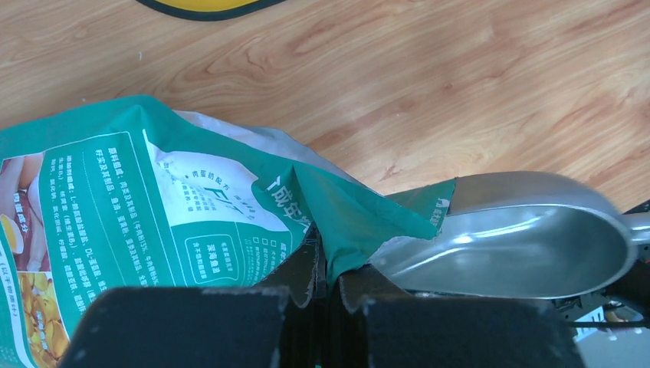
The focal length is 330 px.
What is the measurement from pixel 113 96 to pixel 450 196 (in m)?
0.305

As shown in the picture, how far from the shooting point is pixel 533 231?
17.2 centimetres

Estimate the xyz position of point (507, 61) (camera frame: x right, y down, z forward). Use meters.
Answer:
(0.195, -0.138, 0.362)

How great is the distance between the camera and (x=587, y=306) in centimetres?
46.2

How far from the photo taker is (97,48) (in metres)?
0.287

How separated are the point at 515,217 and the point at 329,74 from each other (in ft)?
0.744

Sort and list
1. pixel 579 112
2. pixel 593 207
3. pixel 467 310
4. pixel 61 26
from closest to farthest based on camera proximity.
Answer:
pixel 467 310
pixel 593 207
pixel 61 26
pixel 579 112

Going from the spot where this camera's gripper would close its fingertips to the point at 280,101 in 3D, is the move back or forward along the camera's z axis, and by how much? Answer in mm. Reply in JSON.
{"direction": "forward", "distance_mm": 178}

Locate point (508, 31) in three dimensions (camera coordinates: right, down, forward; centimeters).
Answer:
(19.2, -16.9, 35.4)

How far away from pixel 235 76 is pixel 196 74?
0.035m

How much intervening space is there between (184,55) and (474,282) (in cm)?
29.9

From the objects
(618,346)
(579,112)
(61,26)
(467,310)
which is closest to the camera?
(467,310)

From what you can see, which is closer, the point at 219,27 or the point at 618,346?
the point at 219,27

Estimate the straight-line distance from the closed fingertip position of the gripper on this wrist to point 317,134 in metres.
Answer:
0.206

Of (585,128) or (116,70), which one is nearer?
(116,70)

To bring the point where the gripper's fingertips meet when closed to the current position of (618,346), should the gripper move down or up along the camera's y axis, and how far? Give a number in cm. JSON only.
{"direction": "down", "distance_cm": 22.4}

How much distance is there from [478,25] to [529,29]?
0.062 meters

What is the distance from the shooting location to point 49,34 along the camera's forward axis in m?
0.279

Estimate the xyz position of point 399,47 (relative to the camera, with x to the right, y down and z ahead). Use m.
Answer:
(0.070, -0.142, 0.337)

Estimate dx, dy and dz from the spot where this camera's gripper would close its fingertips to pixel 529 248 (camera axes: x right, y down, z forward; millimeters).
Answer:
(107, 15, 26)

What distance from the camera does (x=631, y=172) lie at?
432 mm

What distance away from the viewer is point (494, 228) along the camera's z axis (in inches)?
6.82

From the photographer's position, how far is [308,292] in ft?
0.235

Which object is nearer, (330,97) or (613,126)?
(330,97)

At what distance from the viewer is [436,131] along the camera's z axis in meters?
0.366

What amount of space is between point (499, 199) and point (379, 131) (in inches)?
8.40

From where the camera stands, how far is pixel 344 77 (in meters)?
0.334
